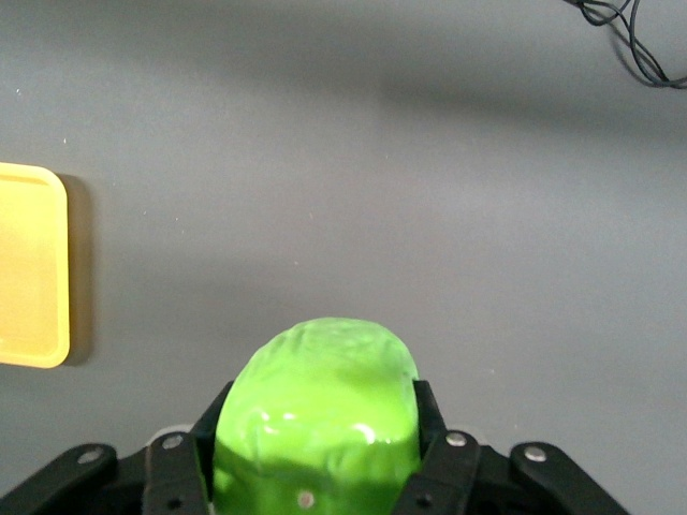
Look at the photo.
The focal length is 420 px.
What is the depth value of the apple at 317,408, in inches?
roughly 4.4 in

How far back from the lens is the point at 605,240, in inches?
roughly 19.6 in

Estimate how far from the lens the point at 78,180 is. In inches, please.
roughly 20.8 in

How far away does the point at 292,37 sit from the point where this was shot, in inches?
roughly 18.9 in

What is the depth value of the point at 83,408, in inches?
roughly 23.1 in

